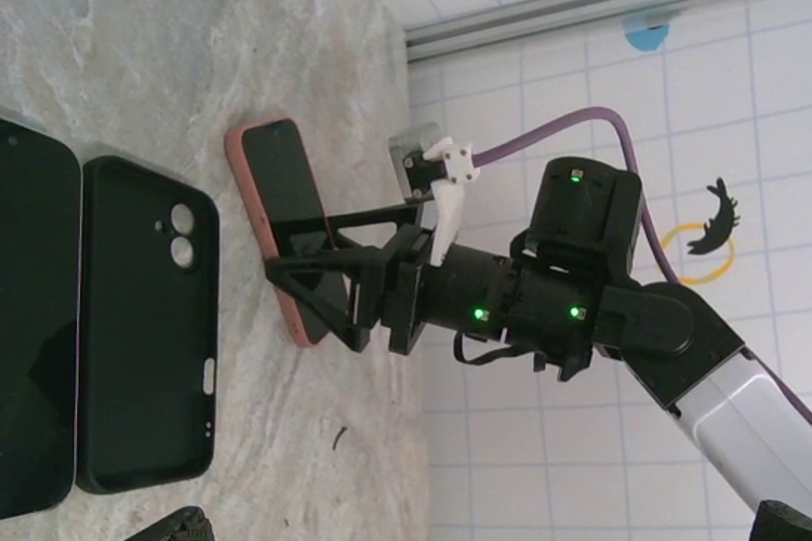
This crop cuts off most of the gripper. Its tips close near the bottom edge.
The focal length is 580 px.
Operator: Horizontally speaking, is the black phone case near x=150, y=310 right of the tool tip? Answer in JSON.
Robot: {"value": false}
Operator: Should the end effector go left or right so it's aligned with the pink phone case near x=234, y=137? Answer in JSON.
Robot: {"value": "left"}
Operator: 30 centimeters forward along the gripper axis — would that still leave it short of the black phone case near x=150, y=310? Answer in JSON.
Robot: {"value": false}
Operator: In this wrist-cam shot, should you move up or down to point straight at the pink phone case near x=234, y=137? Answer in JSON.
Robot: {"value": "up"}
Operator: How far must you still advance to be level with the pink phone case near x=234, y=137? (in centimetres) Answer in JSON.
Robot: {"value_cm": 28.7}
